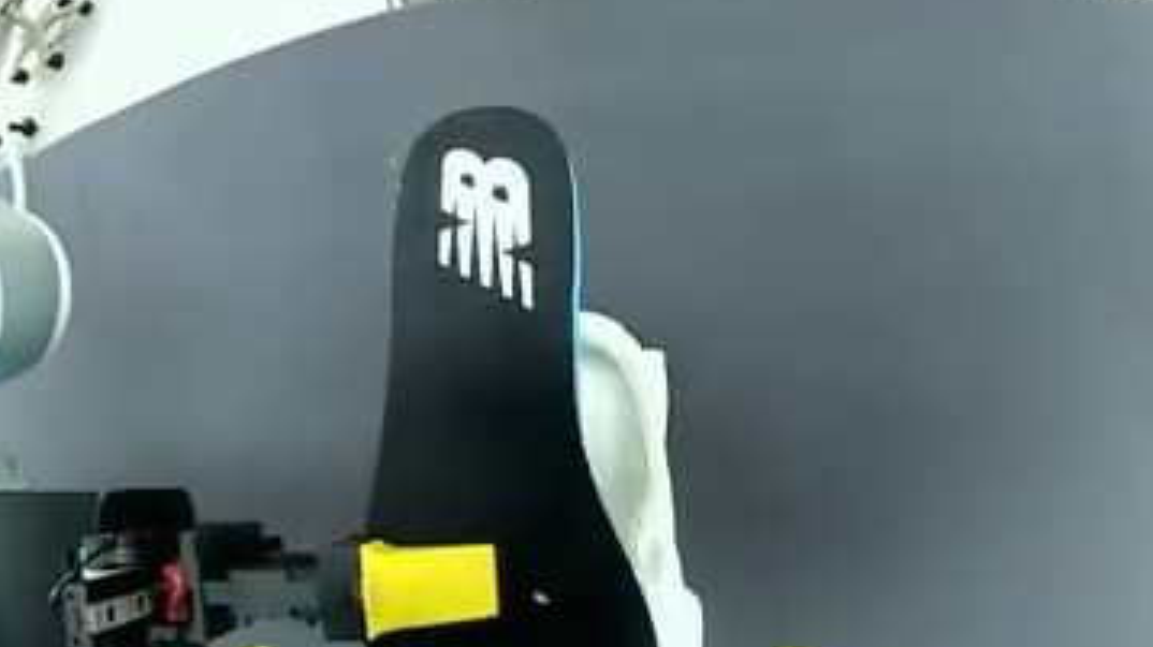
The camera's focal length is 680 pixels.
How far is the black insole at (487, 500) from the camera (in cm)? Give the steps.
True size ≈ 6.7 cm
Edge pixels: (368, 522), (590, 482)
Apparent size = √((590 - 368)² + (522 - 482)²) = 226 px
Distance = focal length × true size / apparent size = 680 × 6.7 / 226 = 20.2 cm
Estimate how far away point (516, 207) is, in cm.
21.0
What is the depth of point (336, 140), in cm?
53.8
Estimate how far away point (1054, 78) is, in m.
0.41
